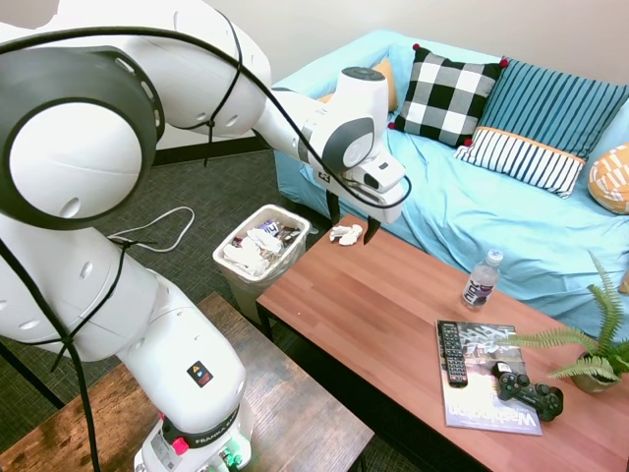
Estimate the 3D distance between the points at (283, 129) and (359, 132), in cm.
11.5
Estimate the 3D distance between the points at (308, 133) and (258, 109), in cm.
18.8
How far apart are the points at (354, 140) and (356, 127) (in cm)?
1.9
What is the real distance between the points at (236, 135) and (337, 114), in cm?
20.4
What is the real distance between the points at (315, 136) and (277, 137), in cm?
7.5
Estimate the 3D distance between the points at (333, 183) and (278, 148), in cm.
17.6
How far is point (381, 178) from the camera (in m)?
0.64
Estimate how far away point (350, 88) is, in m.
0.56
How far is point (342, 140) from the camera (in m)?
0.54
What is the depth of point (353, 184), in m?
0.72
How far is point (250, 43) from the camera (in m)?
0.35
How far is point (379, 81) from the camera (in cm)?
56.8
